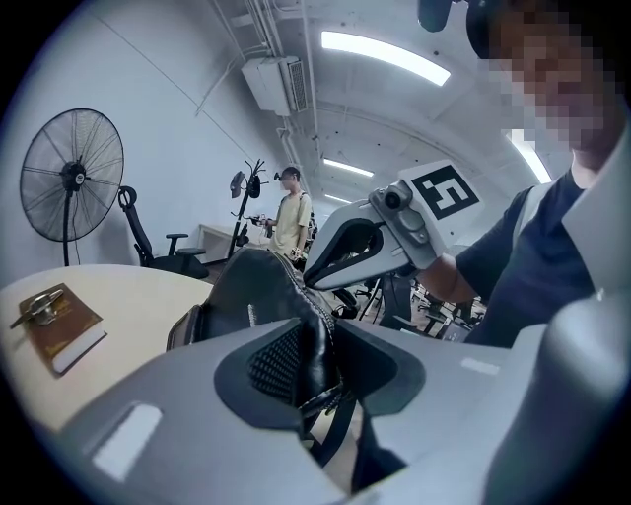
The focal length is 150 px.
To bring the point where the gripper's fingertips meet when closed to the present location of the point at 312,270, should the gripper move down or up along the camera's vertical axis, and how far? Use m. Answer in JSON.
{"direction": "up", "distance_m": 0.030}

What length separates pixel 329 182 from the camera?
532.2cm

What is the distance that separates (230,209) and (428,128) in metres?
3.808

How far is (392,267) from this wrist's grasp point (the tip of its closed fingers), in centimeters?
7.8

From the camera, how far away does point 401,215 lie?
0.140 m

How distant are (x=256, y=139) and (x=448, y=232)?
10.860 feet

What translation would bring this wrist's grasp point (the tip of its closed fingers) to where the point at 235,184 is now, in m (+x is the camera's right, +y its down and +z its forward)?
(-0.863, -0.700, 1.243)

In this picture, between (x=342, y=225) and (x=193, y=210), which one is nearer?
(x=342, y=225)

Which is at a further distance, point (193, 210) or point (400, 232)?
point (193, 210)

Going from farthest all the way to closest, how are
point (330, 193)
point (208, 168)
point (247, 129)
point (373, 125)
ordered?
point (330, 193) > point (373, 125) > point (247, 129) > point (208, 168)

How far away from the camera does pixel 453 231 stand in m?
0.107

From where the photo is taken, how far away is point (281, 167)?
387.1 cm

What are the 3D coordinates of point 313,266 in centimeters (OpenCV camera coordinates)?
(-0.5, 1.9, 14.7)

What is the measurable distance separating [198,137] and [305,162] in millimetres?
3283

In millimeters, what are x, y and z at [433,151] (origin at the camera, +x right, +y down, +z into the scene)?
(2509, -2097, 2412)

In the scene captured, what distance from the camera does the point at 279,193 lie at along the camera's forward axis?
4.532 m

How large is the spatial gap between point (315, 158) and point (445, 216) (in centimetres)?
482.8

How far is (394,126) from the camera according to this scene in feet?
6.523

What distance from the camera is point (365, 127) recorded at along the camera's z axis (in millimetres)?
2586

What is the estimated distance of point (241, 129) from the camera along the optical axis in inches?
73.27

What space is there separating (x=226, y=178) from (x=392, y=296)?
113.71 inches

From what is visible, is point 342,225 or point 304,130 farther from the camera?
point 304,130

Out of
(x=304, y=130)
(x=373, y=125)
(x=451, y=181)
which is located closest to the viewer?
(x=451, y=181)

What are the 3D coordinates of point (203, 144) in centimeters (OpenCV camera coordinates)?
(-144.7, -130.6, 137.4)

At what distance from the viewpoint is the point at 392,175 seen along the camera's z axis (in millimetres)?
3987

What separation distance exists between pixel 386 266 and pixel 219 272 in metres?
2.812

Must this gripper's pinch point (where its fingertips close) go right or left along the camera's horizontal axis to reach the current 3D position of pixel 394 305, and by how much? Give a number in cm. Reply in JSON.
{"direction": "right", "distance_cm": 80.4}
